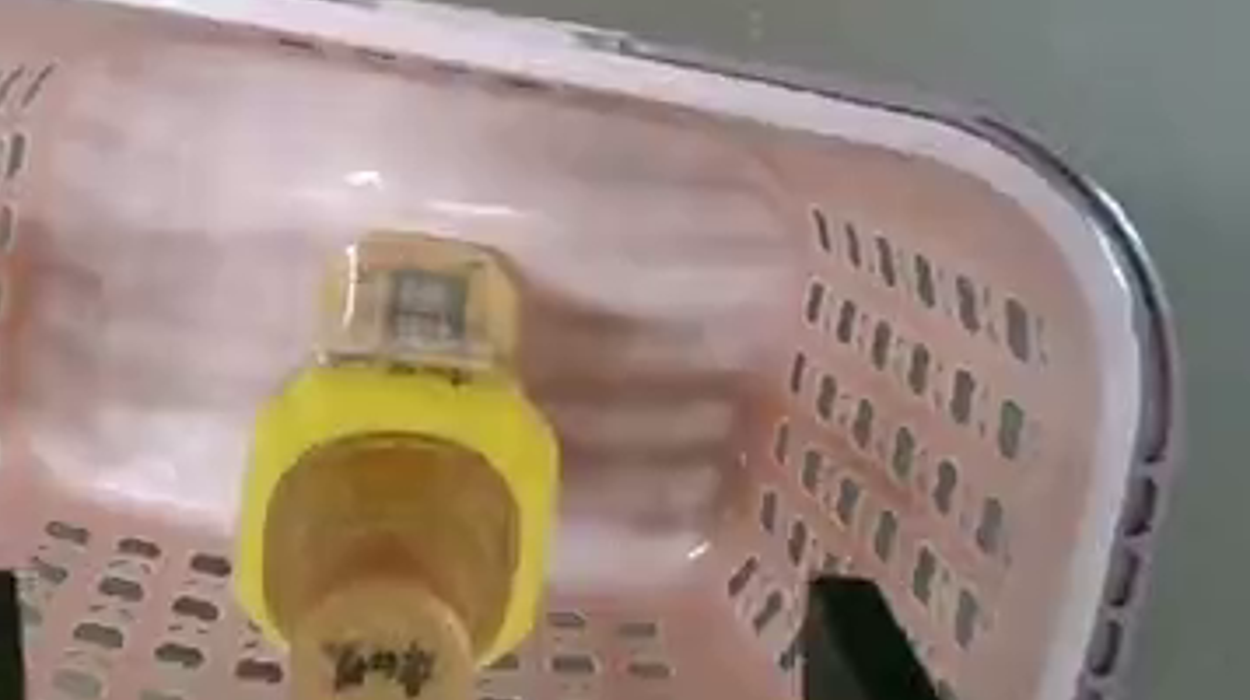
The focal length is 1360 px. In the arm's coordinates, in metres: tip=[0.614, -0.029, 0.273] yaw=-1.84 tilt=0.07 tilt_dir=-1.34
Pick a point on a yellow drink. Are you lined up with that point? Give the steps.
Yellow drink: pixel (400, 505)
Spot straight below the gripper: (423, 343)
Gap right in the picture ≈ -0.004 m
Gap up in the picture ≈ -0.018 m
Picture right, in the arm's axes = (cos(yaw), sin(yaw)) = (cos(-1.84), sin(-1.84)) = (-0.266, -0.964)
Picture up, in the arm's axes = (-sin(yaw), cos(yaw)) = (0.964, -0.266)
Move = gap right × picture right + gap up × picture up = -0.004 × (-0.266, -0.964) + (-0.018) × (0.964, -0.266) = (-0.016, 0.009) m
New position = tip + move = (0.614, -0.029) + (-0.016, 0.009) = (0.598, -0.020) m
Distance to move = √((-0.016)² + 0.009²) = 0.018 m
Lined up (within 0.02 m)? 0.018 < 0.02, so yes
